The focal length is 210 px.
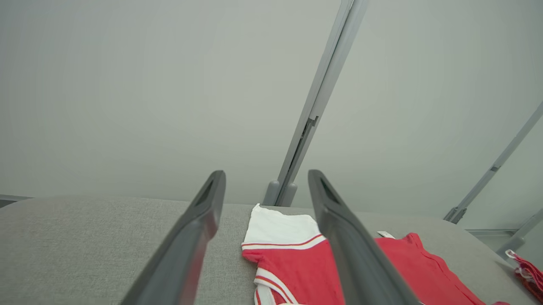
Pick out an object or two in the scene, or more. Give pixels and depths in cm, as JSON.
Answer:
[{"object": "garment", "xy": [297, 263], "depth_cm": 29.9}]

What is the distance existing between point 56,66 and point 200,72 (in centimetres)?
32.4

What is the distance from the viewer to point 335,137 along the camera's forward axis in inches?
28.07

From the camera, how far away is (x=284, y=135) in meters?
0.669

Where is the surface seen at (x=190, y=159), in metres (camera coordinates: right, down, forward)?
(-0.250, -0.008, 0.641)

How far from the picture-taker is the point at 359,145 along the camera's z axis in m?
0.749

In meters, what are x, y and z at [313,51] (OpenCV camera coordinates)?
(0.113, -0.299, 0.558)

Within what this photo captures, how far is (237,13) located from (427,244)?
69.2 centimetres

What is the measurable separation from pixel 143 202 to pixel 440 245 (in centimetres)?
64.5

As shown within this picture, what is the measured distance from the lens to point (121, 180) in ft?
2.067

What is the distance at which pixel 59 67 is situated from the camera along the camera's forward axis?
0.454m

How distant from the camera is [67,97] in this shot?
1.600 ft

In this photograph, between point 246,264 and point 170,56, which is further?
point 170,56

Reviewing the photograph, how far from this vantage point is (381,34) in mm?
570

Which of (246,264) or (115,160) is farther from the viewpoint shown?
(115,160)

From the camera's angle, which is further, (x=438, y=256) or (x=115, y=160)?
(x=115, y=160)

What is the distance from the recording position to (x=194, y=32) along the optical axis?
481mm

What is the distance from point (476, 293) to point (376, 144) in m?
0.506
